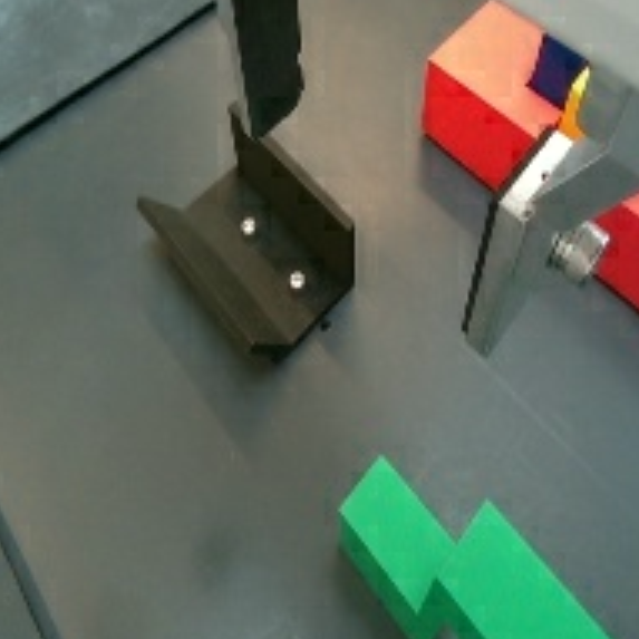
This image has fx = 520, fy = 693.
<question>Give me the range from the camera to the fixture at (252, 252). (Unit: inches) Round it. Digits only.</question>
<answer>14</answer>
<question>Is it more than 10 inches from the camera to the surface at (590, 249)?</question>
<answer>no</answer>
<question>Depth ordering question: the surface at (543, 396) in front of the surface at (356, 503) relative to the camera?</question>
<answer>no</answer>
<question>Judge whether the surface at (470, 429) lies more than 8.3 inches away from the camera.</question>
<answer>yes</answer>
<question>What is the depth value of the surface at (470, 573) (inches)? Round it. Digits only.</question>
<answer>7</answer>
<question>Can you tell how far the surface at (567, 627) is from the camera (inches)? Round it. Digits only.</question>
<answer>7</answer>
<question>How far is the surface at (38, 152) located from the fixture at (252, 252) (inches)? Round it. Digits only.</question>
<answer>8</answer>
